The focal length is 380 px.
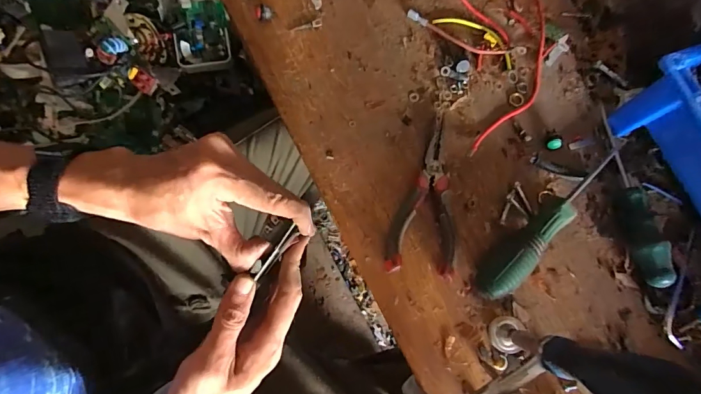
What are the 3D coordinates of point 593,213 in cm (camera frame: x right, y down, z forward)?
(22.8, 1.5, 35.7)

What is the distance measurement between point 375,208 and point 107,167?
0.715 ft

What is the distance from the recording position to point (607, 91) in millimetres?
388

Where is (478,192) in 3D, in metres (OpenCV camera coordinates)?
(0.121, -0.005, 0.360)

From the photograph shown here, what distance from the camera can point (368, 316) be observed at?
1.012 meters

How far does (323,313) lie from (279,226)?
770 mm

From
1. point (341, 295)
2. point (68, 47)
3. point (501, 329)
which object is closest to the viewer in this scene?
point (501, 329)

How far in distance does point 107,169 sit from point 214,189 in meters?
0.096

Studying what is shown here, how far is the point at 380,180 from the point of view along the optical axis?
1.183 ft

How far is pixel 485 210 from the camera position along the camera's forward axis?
0.355 meters

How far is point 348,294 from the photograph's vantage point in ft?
3.358

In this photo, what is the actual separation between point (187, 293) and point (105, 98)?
38.9 cm

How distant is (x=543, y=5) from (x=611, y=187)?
210 mm

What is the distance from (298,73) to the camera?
0.388 meters

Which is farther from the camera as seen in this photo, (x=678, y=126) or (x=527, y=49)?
(x=527, y=49)

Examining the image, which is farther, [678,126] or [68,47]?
[68,47]

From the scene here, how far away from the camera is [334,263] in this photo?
104.8 centimetres

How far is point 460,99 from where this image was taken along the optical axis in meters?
0.382

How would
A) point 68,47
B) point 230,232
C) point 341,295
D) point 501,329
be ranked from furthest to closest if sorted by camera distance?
point 341,295 > point 68,47 > point 501,329 > point 230,232

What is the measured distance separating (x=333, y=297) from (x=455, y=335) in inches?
28.20

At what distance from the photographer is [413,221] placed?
35.0 centimetres

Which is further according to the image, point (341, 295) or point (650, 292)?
point (341, 295)

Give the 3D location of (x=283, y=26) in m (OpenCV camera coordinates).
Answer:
(-0.071, -0.179, 0.401)
